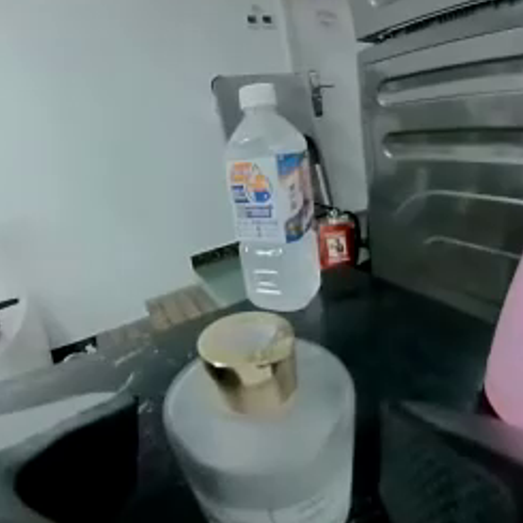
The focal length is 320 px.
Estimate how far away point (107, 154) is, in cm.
171.5
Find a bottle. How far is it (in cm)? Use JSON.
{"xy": [267, 154], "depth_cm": 25.6}
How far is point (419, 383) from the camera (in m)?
0.19
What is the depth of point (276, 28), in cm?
199.5
